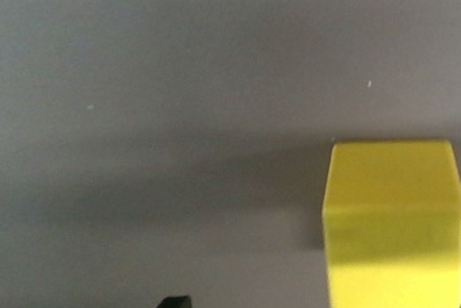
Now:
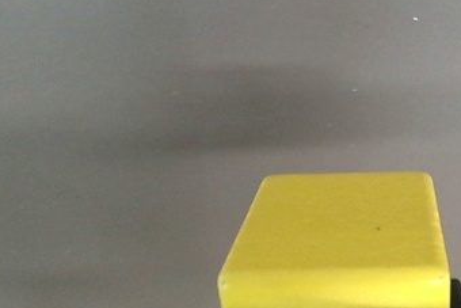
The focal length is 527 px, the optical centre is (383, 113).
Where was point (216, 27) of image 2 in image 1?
[145, 0]
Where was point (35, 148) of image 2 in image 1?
out of view
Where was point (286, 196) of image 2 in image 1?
moved
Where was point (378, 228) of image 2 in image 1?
moved
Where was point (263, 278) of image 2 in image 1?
moved
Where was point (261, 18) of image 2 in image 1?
out of view
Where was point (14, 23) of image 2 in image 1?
out of view
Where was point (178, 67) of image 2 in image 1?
[96, 66]
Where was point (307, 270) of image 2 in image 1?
moved
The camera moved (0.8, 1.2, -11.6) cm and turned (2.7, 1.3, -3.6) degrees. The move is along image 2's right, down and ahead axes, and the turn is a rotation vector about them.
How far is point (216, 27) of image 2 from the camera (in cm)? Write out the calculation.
Same point in image 1: (145, 0)
Lens distortion: small
With the camera's turn undone = (145, 0) rotated by (-2.7, -1.3, 3.6) degrees = (140, 10)
Disparity in x = 140 - 216 = -76 px
Pixels from centre = 140 - 383 = -243 px
Depth = (focal length * move right - pixels from centre * move ahead) / disparity = (527 * 0.8 - (-243) * (-11.6)) / (-76) = (421.6 - 2818.8) / (-76) = -2397.2 / (-76) = 31.5 cm
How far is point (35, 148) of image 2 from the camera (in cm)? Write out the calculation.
Same point in image 1: out of view, so can't triangulate
Depth by eye ≈ 34.5 cm
